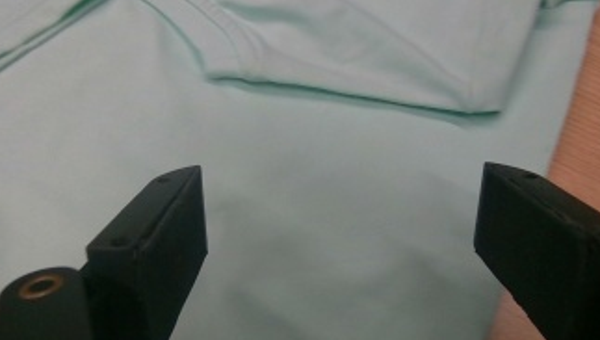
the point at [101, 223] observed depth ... 12.2 cm
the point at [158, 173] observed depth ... 13.0 cm
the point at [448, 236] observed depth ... 12.2 cm
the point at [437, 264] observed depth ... 11.8 cm
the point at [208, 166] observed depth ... 13.2 cm
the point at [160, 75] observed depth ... 15.0 cm
